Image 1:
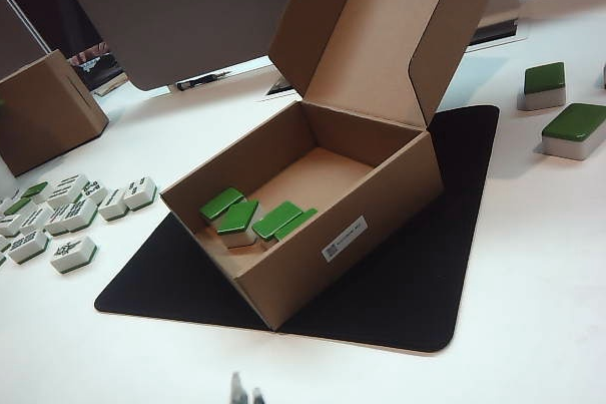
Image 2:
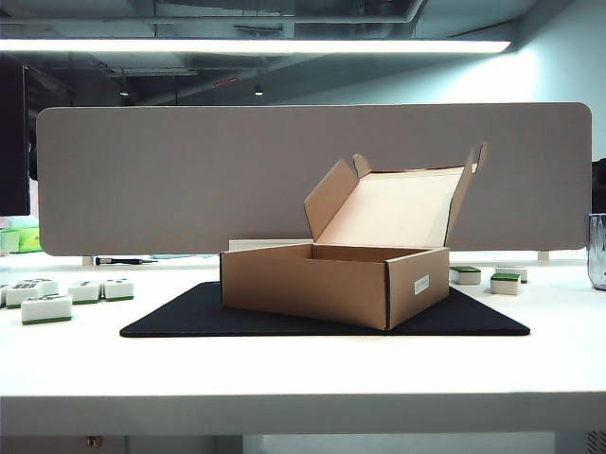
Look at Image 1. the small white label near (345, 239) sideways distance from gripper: Right by 4.5 cm.
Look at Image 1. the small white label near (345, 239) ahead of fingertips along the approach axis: 22.4 cm.
